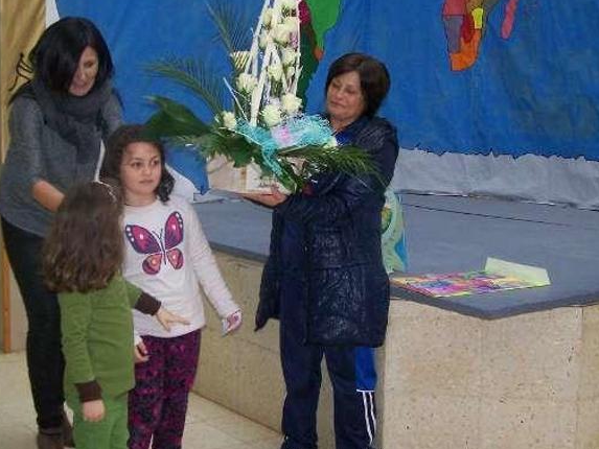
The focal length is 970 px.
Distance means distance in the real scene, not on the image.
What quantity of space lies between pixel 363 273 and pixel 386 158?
0.33m

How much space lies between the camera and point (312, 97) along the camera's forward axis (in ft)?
18.5

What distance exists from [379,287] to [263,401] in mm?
954

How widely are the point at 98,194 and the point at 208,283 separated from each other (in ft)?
1.58

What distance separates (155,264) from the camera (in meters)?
2.47

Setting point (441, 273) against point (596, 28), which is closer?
point (441, 273)

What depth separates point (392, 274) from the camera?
3.21 meters

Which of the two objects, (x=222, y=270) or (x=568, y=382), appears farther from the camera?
(x=222, y=270)

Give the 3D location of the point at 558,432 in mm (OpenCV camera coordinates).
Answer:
(776, 626, 2951)

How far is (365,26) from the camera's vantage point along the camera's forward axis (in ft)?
19.8

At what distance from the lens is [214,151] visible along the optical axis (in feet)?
7.72

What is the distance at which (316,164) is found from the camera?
2.46m

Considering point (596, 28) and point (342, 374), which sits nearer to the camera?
point (342, 374)

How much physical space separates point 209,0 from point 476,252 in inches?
77.0

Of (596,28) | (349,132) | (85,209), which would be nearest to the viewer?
(85,209)

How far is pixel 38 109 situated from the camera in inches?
108

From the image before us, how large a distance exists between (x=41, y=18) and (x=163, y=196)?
2.09 m

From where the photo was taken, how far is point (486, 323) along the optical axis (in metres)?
2.91

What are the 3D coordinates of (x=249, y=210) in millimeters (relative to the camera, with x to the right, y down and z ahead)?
(-250, -70, 4822)

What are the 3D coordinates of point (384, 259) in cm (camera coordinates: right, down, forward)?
(28, 12, 323)

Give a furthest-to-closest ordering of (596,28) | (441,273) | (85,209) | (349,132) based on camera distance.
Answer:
(596,28), (441,273), (349,132), (85,209)

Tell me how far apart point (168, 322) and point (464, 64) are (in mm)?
3616

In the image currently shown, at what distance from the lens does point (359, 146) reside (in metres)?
2.64
